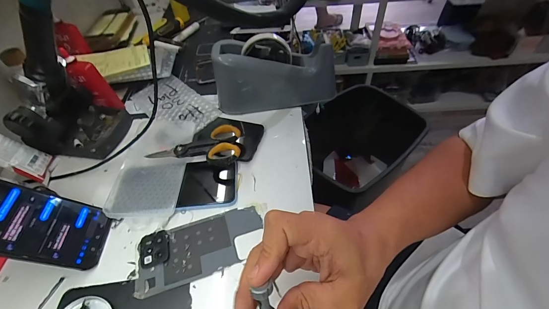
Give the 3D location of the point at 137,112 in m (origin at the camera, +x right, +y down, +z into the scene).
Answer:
(-0.251, -0.078, 0.514)

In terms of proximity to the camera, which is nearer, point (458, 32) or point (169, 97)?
point (169, 97)

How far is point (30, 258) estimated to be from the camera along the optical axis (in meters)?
0.301

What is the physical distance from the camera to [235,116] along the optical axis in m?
0.487

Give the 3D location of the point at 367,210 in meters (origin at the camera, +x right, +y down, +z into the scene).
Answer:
(0.100, 0.061, 0.301)

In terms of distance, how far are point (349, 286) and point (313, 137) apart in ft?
2.910

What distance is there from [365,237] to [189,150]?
27.0cm

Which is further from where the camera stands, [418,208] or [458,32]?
[458,32]

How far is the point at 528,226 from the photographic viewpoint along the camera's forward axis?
0.219 metres

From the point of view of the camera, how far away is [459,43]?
146.3cm

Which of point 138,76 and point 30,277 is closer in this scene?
point 30,277

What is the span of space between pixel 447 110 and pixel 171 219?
1716 mm

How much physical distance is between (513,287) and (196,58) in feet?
2.085

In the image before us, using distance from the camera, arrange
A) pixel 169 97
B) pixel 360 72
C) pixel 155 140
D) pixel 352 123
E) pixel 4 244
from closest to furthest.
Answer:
pixel 4 244, pixel 155 140, pixel 169 97, pixel 352 123, pixel 360 72

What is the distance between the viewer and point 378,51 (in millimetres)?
1370

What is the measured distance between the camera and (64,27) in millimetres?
559

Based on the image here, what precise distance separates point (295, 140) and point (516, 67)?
5.684 feet

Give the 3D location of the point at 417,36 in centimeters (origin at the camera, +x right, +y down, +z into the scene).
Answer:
(75.9, -62.7, 148.1)

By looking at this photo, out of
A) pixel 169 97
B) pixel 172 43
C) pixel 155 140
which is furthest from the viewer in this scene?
pixel 172 43

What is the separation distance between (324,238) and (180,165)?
27.7cm

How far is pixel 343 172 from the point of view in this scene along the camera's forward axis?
113.0 centimetres

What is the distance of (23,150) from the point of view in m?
0.407

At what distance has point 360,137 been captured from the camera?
1.104 metres
